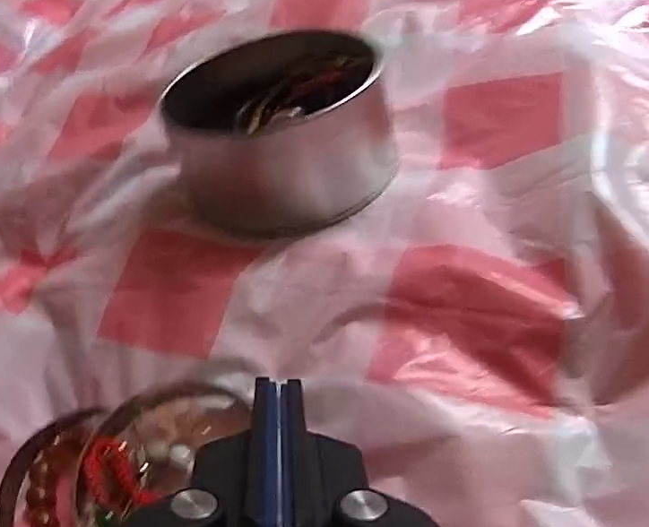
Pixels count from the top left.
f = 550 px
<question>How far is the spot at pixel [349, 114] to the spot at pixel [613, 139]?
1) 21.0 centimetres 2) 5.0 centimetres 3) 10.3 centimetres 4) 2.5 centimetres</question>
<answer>3</answer>
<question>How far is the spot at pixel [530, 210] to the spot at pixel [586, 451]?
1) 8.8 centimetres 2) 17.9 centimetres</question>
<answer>1</answer>
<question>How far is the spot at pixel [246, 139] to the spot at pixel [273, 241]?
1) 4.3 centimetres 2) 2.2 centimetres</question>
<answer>1</answer>
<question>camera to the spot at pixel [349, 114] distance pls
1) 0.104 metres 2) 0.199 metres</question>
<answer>2</answer>
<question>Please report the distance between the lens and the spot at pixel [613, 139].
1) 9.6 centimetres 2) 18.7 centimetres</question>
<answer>2</answer>
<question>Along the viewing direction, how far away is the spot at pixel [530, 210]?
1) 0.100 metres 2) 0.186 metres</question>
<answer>2</answer>
